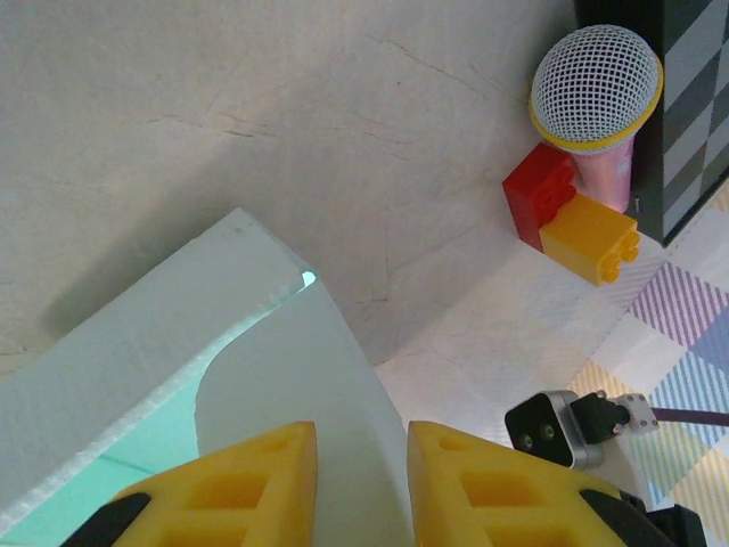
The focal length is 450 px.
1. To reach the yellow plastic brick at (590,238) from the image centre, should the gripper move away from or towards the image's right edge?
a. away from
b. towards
b. towards
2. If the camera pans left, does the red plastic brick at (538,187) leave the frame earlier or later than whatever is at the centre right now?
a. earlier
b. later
a. earlier
